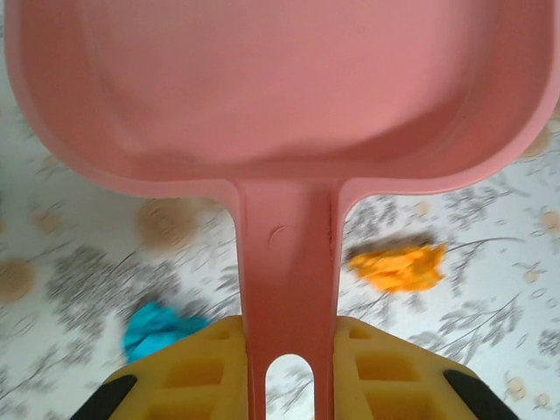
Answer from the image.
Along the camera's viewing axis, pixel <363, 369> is 7.1 cm out.
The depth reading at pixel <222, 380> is 6.3 cm.
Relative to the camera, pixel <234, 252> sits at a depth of 22.8 cm.
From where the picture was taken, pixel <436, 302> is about 22.9 cm away.
